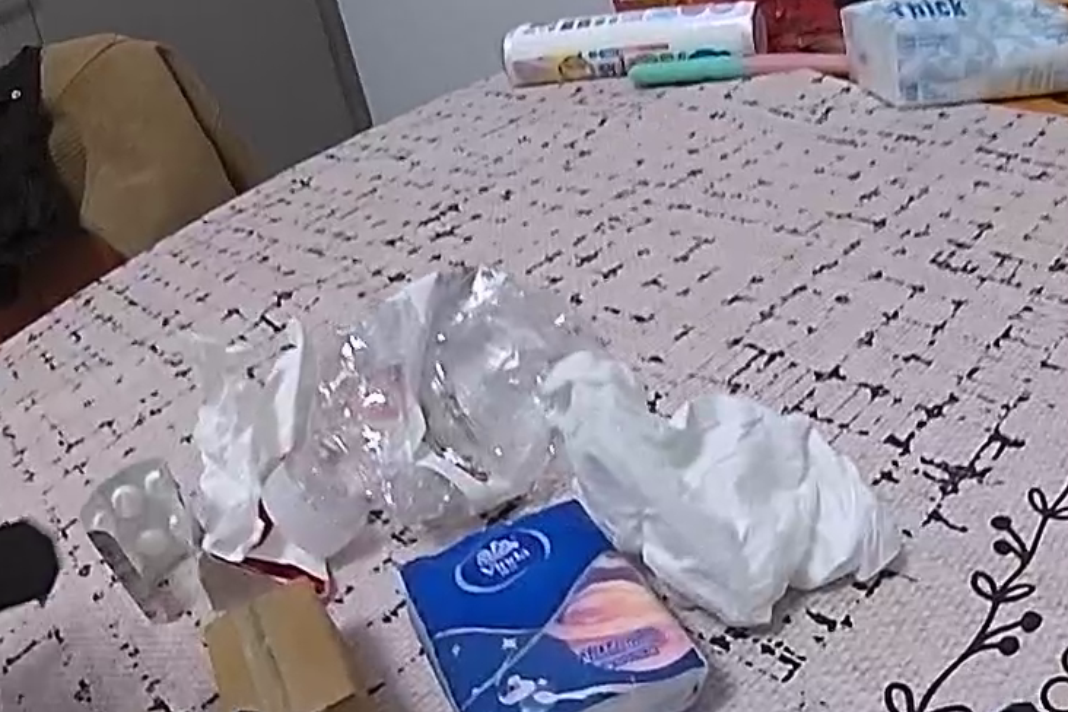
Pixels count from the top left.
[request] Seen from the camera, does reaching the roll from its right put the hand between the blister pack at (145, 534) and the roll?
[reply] no
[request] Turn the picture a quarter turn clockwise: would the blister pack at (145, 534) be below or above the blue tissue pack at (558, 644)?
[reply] above
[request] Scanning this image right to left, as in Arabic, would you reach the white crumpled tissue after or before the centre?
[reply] before
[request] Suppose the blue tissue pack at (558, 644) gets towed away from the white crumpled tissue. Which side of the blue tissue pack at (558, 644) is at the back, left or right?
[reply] right
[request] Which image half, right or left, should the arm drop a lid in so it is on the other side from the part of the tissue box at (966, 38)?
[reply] left
